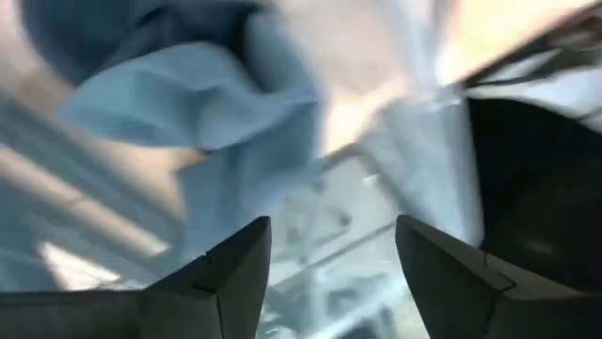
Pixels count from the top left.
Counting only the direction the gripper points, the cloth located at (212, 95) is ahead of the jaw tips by 96 mm.
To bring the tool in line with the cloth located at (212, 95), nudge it left.
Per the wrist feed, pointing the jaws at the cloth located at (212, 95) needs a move up.
